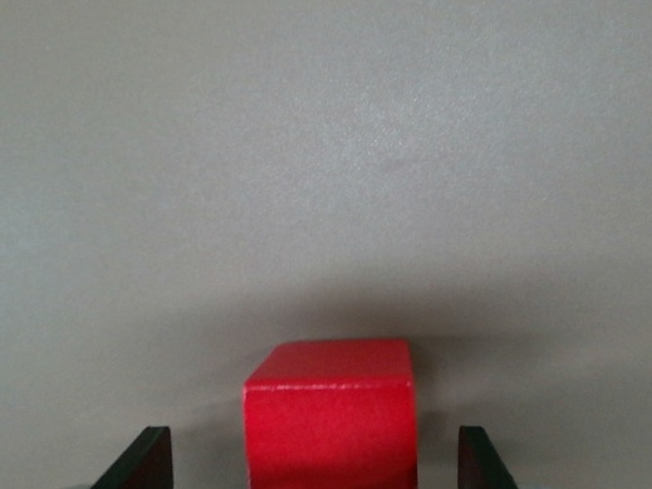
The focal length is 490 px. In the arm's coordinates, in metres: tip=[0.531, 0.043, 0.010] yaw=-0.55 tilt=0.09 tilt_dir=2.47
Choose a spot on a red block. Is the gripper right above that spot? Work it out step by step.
Red block: at (332, 456)
Going straight down, the gripper lands at: (316, 438)
Offset right in the image ≈ 0.011 m
Offset up in the image ≈ 0.013 m (measured parallel to the ground, though from here the point appears below the landing spot)
Image right, in the arm's axes = (cos(yaw), sin(yaw)) = (cos(-0.55), sin(-0.55)) = (0.853, -0.523)
Image up, in the arm's axes = (-sin(yaw), cos(yaw)) = (0.523, 0.853)
Move = offset right * image right + offset up * image up = 0.011 * (0.853, -0.523) + 0.013 * (0.523, 0.853) = (0.016, 0.005) m
New position = tip + move = (0.531, 0.043) + (0.016, 0.005) = (0.547, 0.048) m
Length of the move = sqrt(0.016^2 + 0.005^2) = 0.017 m
Lined up (within 0.02 m)? 0.017 < 0.02, so yes
